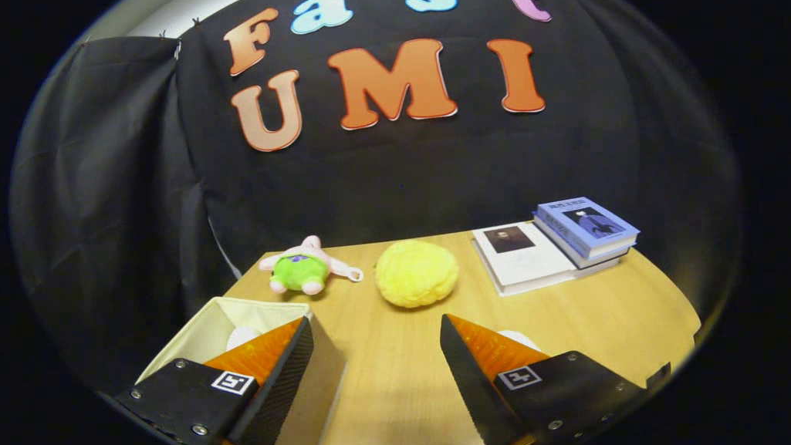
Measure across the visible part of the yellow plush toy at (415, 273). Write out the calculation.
Physical size ≈ 15.6 cm
Edges: (375, 273), (458, 273)
Size in pixels = 458 - 375 = 83 px
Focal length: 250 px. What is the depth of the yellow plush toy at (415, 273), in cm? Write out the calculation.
Distance from the camera = focal length · physical size / size in pixels = 250 · 15.6 / 83 = 47.0 cm
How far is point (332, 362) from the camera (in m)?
0.31
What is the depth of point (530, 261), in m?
0.46
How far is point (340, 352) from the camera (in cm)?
38.3
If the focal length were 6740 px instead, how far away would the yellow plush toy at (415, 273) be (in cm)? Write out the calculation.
Distance from the camera = focal length · physical size / size in pixels = 6740 · 15.6 / 83 = 1266.8 cm
